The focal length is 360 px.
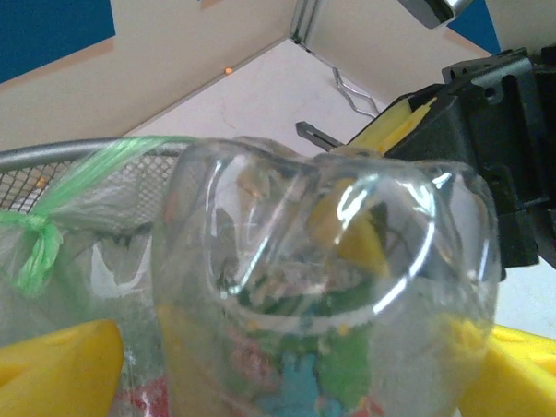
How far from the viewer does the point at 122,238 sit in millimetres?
140

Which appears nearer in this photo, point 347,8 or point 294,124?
point 294,124

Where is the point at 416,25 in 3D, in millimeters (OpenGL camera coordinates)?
(226, 299, -584)

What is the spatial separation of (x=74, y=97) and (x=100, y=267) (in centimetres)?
33.5

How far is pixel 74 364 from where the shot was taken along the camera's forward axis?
7.5 cm

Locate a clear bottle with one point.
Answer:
(331, 278)

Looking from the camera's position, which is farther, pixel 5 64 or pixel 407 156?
pixel 5 64

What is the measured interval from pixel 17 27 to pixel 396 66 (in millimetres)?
565

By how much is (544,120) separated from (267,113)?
47.4 centimetres

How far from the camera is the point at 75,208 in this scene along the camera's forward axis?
0.133 meters

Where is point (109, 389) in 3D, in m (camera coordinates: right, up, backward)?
(-0.042, -0.045, -0.089)

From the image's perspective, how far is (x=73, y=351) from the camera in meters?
0.075

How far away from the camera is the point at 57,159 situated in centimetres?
12.8

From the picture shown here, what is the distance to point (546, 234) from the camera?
117 mm

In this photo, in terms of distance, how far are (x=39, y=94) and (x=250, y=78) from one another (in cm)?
31.7

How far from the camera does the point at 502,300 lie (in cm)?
47.3

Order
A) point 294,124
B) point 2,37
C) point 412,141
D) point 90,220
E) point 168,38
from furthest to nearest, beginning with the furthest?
1. point 294,124
2. point 168,38
3. point 2,37
4. point 90,220
5. point 412,141

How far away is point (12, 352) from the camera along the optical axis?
74 millimetres
